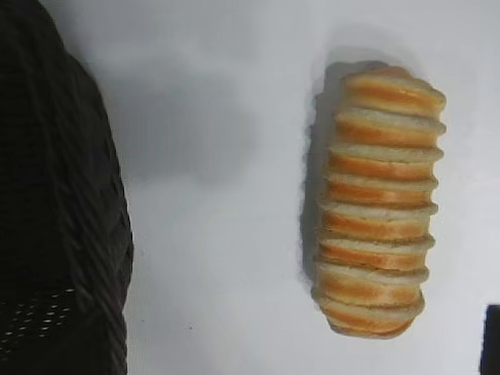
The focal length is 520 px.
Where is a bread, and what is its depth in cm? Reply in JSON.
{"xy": [378, 203], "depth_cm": 25.7}
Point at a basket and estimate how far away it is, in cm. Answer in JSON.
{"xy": [27, 234], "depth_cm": 29.6}
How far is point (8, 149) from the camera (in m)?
0.288
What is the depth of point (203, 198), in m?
0.296
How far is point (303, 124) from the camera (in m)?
0.288
